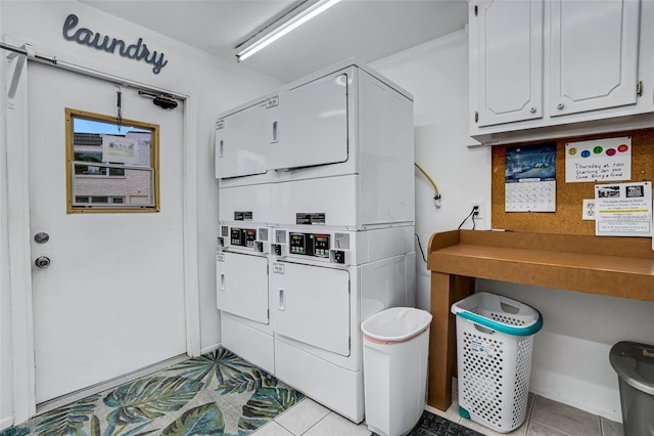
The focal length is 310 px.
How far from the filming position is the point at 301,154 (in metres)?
2.03

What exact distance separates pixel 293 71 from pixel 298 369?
277 centimetres

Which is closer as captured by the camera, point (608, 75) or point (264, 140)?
point (608, 75)

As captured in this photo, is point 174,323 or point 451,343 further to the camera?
point 174,323

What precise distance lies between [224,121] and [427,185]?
184 cm

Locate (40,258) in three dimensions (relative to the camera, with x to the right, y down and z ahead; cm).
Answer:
(-186, 26, 201)

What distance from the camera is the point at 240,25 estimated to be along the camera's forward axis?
2350mm

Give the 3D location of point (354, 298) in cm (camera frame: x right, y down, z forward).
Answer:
(16, 48, 183)

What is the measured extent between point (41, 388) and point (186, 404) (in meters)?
0.94

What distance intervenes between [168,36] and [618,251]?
3.50 meters

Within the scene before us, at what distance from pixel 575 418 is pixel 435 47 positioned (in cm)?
277

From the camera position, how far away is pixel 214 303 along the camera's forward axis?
2.87 meters

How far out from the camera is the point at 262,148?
237 cm

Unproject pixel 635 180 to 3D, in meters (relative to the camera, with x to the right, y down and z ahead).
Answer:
(1.79, -0.22, 1.80)

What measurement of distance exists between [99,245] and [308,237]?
61.0 inches

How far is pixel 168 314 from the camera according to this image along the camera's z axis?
2627 mm

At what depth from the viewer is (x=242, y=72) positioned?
3049 millimetres

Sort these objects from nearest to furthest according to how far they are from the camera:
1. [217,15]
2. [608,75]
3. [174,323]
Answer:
[608,75] < [217,15] < [174,323]

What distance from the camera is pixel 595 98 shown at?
1.59 metres

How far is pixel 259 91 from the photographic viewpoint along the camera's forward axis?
10.5 feet

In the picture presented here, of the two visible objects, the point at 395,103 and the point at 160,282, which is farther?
the point at 160,282

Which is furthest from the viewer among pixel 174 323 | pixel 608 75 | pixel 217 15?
pixel 174 323

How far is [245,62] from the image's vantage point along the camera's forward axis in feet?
9.88
